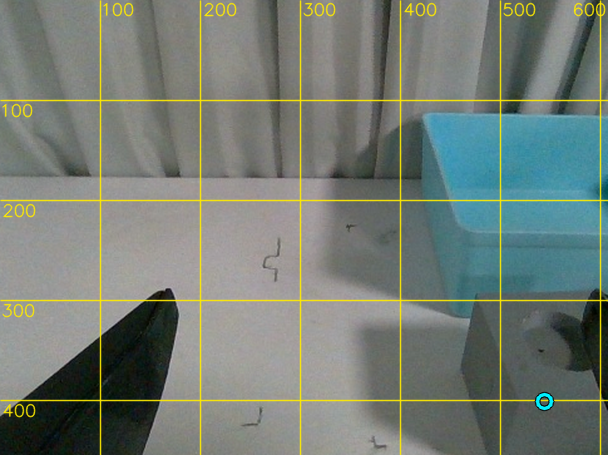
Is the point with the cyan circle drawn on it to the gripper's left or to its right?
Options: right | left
right
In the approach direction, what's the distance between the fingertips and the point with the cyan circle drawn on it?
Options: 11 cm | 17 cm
11 cm
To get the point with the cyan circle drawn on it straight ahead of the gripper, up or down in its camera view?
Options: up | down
down
